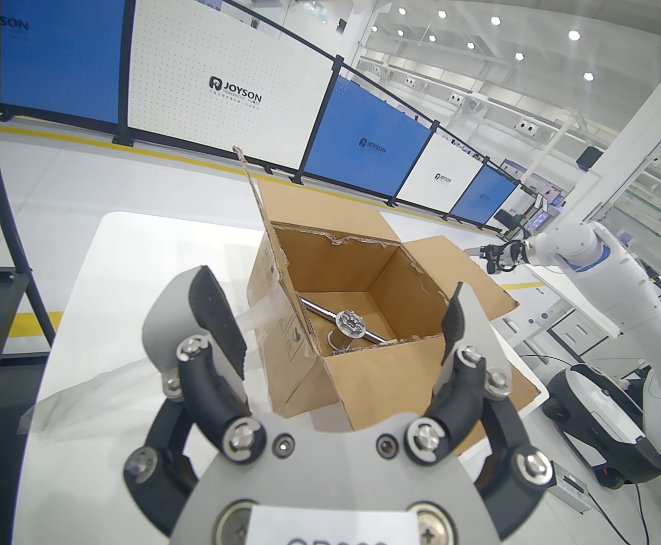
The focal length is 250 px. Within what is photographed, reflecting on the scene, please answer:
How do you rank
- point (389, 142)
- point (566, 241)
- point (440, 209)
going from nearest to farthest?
point (566, 241), point (389, 142), point (440, 209)

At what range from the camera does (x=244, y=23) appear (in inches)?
62.48

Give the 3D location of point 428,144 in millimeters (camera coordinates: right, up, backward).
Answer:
(1108, 1556, -2951)

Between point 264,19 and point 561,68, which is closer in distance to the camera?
point 264,19

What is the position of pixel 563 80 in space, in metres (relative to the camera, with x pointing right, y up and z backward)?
(4.495, 3.832, -4.361)

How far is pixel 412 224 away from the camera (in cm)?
319.0

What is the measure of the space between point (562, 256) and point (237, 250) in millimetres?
701

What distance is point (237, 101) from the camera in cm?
192.0

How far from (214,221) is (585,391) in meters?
2.512

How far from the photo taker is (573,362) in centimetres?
209.8

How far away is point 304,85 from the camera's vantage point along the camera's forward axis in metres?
2.028

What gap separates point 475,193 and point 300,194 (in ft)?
13.805

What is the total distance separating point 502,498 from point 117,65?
2.529 m

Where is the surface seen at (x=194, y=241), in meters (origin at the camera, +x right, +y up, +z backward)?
(-0.299, 0.067, -0.509)

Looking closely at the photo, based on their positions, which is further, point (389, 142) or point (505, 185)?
point (505, 185)

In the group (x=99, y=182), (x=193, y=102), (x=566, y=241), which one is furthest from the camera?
(x=193, y=102)

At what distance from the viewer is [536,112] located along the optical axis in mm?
4811

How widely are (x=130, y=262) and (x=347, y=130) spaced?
8.369 feet

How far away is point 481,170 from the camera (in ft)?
11.643

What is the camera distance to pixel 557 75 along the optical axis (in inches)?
172.21

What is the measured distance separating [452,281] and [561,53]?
260.04 inches

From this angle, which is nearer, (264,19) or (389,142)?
(264,19)

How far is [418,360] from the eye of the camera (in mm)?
291
